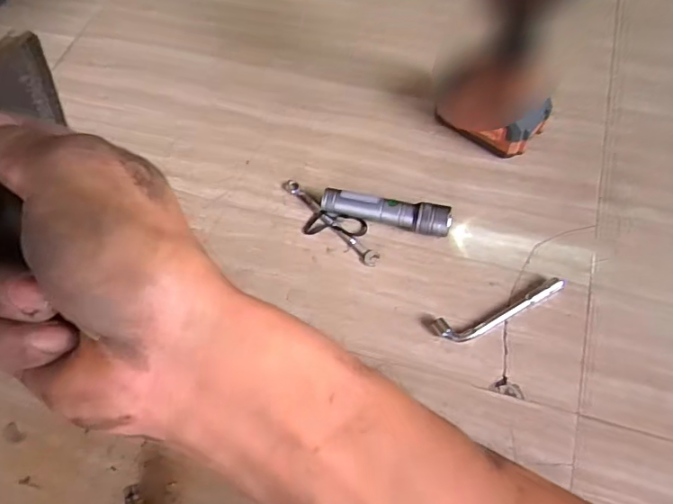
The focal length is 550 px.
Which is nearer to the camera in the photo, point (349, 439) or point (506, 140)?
point (349, 439)

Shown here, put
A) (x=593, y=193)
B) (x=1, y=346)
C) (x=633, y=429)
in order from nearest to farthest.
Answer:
(x=1, y=346) → (x=633, y=429) → (x=593, y=193)

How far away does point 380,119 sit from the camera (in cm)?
70.0

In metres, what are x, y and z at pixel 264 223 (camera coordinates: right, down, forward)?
(-0.087, -0.034, 0.659)

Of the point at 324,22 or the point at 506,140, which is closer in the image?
the point at 506,140

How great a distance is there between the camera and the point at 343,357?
18.5 cm

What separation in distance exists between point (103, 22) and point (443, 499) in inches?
35.70

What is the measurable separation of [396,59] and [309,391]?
0.619 m

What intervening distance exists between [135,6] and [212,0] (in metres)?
0.126

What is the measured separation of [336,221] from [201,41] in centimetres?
40.9

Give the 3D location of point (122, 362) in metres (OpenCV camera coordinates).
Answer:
(-0.065, 0.033, 0.166)

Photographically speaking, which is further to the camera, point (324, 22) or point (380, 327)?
point (324, 22)

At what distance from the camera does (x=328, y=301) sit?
61.3cm

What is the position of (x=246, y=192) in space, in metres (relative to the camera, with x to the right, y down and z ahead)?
(-0.113, -0.075, 0.682)

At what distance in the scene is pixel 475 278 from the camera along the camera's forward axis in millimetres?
601

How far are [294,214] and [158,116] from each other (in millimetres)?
279

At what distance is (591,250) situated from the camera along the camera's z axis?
1.949 feet

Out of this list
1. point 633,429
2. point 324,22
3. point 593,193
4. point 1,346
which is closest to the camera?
point 1,346

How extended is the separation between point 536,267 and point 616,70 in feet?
1.035

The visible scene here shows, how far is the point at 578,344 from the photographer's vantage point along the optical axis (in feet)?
1.831

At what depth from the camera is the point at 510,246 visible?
2.010 ft

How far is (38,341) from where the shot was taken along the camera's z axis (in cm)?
17.4

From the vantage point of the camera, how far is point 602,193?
62.6 centimetres
